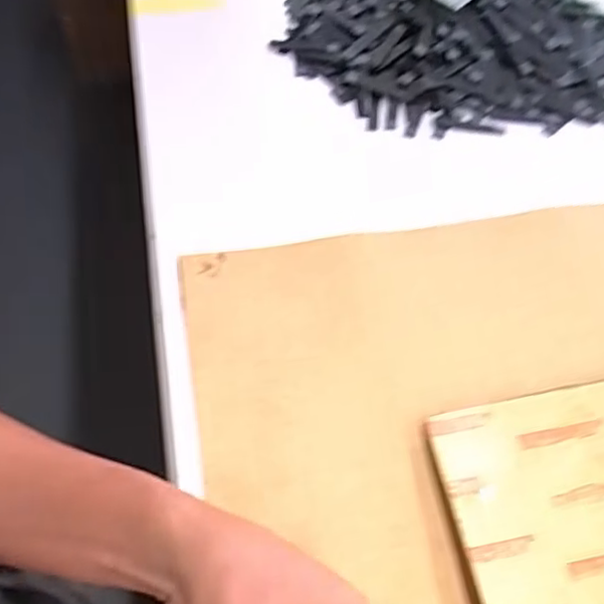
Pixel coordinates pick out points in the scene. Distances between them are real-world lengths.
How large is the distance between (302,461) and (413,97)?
0.311m

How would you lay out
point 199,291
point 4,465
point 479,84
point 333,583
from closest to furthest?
point 333,583 < point 4,465 < point 199,291 < point 479,84

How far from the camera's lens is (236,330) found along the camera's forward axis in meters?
0.424

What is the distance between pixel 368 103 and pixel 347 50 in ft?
0.165

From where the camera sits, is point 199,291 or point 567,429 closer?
point 567,429

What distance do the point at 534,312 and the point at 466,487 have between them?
5.19 inches

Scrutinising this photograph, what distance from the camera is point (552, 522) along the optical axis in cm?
35.1

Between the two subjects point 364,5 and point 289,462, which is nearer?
point 289,462

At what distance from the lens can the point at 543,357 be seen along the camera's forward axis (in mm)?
408

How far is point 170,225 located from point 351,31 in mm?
231

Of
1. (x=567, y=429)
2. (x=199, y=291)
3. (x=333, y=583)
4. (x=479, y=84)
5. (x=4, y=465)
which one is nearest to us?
(x=333, y=583)

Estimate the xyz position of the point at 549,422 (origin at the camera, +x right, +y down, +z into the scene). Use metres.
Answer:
(0.148, 0.072, 0.384)

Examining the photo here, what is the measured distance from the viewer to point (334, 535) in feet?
1.192

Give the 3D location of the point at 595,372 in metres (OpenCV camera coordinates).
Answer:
(0.184, 0.044, 0.399)

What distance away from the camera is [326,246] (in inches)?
18.15

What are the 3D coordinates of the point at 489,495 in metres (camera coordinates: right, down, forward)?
(0.104, 0.107, 0.360)

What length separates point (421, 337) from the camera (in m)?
0.418

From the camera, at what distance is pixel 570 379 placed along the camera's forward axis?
397 millimetres

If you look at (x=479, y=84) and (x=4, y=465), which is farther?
(x=479, y=84)

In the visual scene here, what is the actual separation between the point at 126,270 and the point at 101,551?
2.138 m

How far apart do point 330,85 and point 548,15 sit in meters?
0.212

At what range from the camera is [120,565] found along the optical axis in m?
0.311

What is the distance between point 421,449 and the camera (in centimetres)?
38.1
